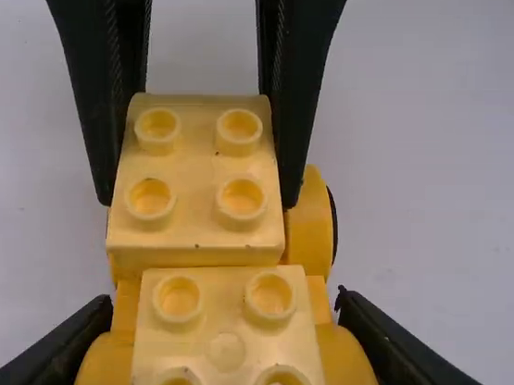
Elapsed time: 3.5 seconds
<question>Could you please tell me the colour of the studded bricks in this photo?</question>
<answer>Pale yellow</answer>
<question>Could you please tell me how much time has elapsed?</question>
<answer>The elapsed time is 3.5 seconds.</answer>
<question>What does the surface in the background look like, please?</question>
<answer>Plain, smooth and pale grey</answer>
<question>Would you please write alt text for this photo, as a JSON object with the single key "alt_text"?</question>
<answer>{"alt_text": "Close-up from a gripper camera of black fingers on either side of a yellow studded toy brick, with another studded brick in front of it, above a plain pale surface."}</answer>
